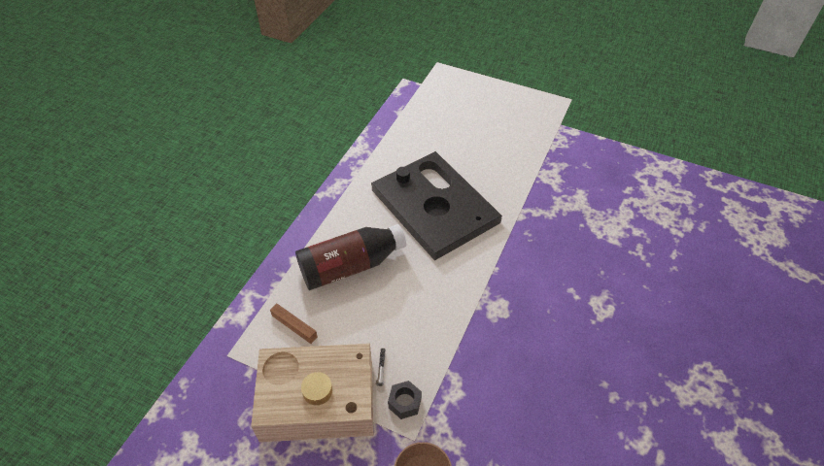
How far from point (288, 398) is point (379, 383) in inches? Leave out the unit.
4.0
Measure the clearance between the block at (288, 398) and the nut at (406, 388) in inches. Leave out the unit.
0.6
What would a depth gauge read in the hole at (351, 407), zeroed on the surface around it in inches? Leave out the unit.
0.8
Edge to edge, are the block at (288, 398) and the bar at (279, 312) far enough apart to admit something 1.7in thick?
No
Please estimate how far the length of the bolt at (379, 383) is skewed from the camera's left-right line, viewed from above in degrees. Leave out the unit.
87
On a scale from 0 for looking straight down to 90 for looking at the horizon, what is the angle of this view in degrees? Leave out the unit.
39
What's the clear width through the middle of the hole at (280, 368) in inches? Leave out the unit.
1.5
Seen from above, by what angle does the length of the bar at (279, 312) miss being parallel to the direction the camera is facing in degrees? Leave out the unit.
53
